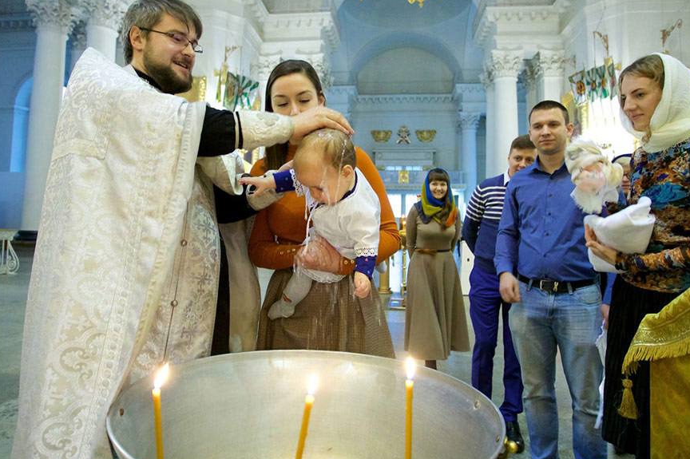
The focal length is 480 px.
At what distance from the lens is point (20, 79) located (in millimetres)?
16499

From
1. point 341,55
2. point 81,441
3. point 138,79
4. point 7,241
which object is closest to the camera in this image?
point 81,441

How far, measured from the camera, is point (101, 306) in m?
1.18

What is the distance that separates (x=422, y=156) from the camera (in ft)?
74.6

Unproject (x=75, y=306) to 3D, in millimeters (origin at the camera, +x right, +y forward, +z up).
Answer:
(-644, 1165, -184)

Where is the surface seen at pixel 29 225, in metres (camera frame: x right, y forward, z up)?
(-6.53, 10.03, 0.10)

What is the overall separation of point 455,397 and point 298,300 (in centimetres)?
74

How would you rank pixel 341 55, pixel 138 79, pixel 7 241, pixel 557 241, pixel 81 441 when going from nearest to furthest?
1. pixel 81 441
2. pixel 138 79
3. pixel 557 241
4. pixel 7 241
5. pixel 341 55

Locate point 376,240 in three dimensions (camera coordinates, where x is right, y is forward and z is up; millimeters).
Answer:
(100, 1480, -33)

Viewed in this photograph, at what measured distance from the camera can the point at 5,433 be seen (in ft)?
7.58

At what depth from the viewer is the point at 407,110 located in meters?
23.3

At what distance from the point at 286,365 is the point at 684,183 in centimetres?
138

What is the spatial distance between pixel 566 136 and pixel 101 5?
9995mm

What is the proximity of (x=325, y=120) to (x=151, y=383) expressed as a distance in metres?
0.79

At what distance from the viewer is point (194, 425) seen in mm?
1113

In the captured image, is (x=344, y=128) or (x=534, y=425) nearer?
(x=344, y=128)

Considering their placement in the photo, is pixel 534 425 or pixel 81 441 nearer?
pixel 81 441

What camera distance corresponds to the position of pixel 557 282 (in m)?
2.00

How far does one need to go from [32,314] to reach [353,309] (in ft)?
3.00

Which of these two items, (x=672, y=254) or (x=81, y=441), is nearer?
(x=81, y=441)

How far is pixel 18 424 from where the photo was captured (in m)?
1.25

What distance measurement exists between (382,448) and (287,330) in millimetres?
603

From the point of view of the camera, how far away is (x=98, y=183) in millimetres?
1233
